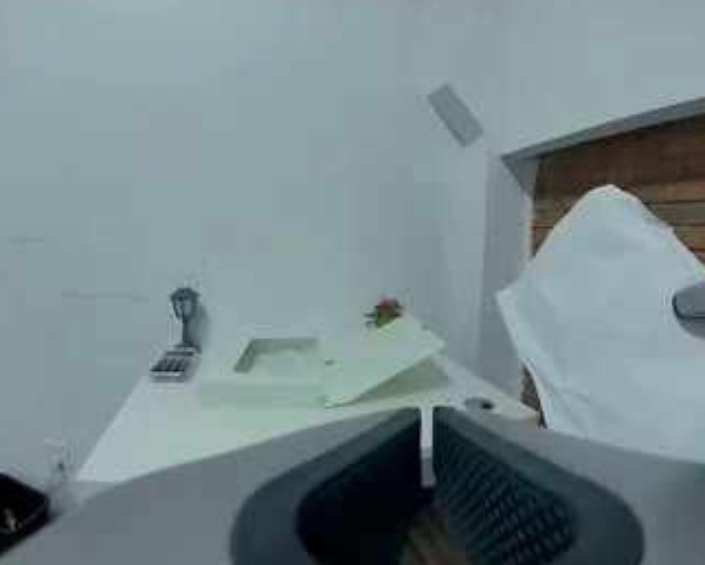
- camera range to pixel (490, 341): 108.0cm.
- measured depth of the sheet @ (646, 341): 19.5cm.
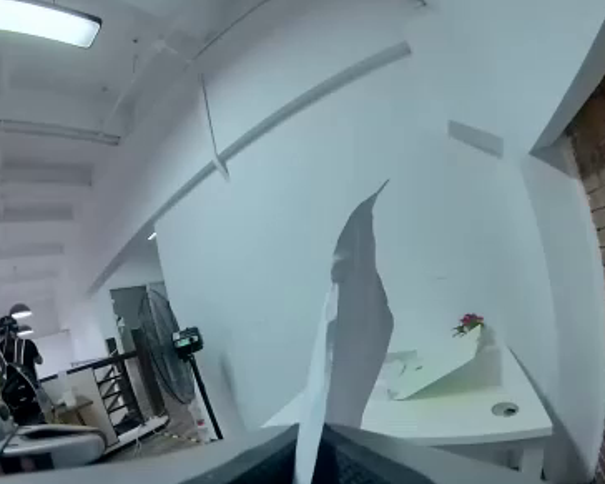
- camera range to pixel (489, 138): 80.9cm.
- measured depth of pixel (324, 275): 125.5cm.
